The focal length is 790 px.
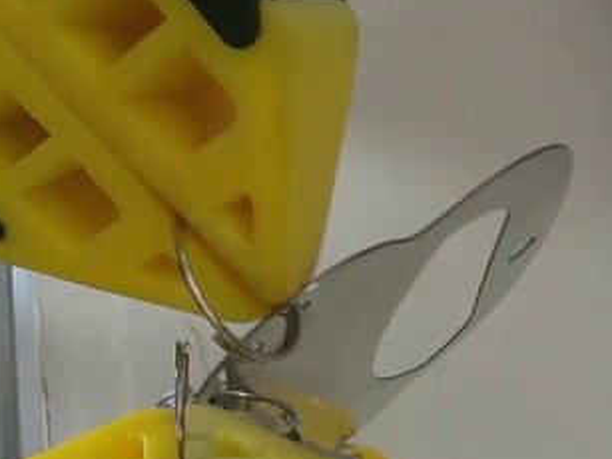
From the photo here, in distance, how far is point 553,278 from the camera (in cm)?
28.9

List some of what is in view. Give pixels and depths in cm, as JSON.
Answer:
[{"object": "flat silver tag", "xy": [445, 290], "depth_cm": 29.3}]

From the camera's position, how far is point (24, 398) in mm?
303

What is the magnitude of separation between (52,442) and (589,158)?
22.5 centimetres

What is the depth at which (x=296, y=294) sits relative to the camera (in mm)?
102

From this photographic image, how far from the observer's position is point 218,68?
8.2 cm

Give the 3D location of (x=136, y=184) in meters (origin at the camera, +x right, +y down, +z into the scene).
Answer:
(-0.020, -0.005, 0.091)

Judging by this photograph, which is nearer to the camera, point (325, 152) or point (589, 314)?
point (325, 152)

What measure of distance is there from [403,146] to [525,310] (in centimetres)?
7.5

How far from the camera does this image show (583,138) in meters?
0.304

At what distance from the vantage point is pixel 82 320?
1.013 ft

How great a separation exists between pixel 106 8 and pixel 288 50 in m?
0.021

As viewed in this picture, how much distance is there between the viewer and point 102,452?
79 millimetres

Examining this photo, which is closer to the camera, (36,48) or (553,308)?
(36,48)

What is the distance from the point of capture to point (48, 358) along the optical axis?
0.306 metres

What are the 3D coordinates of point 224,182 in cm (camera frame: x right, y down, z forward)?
(-1.0, -0.5, 9.0)

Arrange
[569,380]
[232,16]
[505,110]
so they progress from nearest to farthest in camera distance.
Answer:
[232,16], [569,380], [505,110]

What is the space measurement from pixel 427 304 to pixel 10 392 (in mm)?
164
